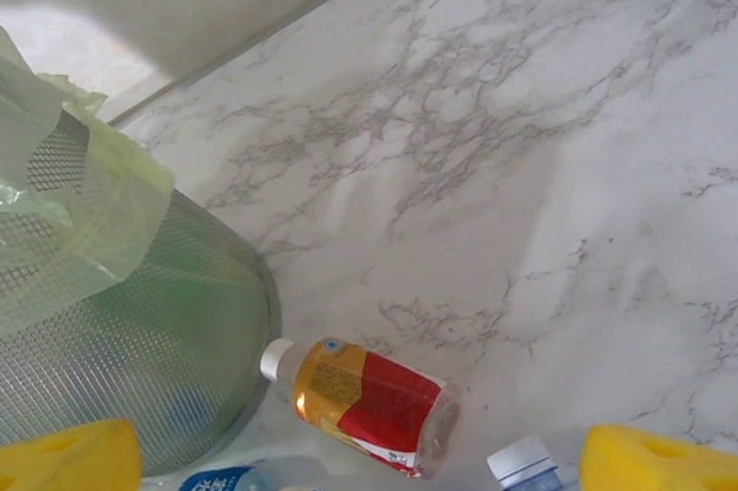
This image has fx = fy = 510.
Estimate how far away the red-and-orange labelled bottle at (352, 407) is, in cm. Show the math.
Real span ~ 5.4 cm
Edge pixels: (340, 438), (375, 353)
Span in pixels = sqrt((375 - 340)**2 + (438 - 353)**2) = 92 px
Depth = focal length * real span / span in pixels = 510 * 5.4 / 92 = 29.9 cm
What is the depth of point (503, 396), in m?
0.32
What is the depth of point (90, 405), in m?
0.26
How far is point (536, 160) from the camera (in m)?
0.36
